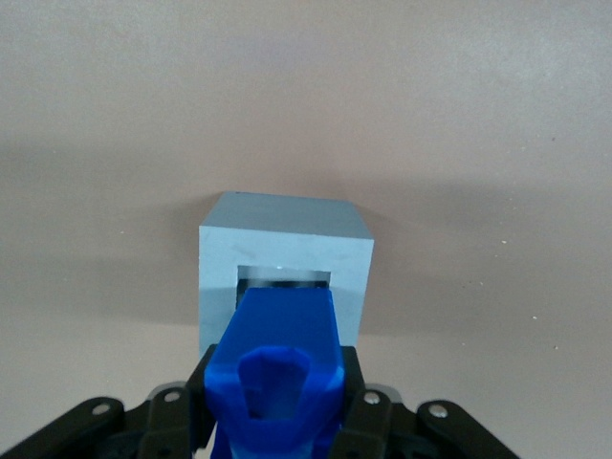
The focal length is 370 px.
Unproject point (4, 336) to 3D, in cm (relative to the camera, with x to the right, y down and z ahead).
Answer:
(-23.9, 8.3, 28.5)

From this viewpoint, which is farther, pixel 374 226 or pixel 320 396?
pixel 374 226

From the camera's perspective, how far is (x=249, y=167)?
0.26 meters

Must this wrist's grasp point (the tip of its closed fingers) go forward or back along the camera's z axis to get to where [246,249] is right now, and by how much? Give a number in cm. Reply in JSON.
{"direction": "forward", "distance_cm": 3.4}

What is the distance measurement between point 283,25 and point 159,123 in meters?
0.10

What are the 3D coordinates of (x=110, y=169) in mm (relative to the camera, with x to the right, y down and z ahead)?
(-136, -41, 249)

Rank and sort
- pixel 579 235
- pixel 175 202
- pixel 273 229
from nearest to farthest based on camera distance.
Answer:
pixel 273 229 → pixel 175 202 → pixel 579 235

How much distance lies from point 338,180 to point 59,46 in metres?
0.19

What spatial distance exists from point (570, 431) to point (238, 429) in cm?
38.6

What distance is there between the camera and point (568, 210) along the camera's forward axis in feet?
0.91

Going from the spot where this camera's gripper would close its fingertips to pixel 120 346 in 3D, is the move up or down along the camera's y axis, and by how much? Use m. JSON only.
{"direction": "down", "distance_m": 0.041}

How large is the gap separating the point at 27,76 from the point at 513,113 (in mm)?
319

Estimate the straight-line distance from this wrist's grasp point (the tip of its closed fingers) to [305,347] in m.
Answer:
0.02

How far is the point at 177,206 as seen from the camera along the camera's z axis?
0.26m

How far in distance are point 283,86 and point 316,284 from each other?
5.11 inches

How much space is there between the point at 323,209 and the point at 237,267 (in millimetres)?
73

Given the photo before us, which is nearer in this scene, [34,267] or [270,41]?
[270,41]

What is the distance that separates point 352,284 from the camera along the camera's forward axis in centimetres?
20.0

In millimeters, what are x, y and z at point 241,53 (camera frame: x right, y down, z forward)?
(-43, -112, 231)

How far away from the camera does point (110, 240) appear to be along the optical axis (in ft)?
0.87

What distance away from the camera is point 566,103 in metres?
0.25

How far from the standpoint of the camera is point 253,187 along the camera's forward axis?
0.851 ft

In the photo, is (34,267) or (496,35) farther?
(34,267)

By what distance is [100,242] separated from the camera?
0.871ft

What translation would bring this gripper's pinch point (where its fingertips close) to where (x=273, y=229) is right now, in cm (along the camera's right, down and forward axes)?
(-0.9, -5.3, 3.8)

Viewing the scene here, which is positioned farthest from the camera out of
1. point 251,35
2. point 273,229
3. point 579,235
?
point 579,235

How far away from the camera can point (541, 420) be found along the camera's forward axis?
34.6 centimetres
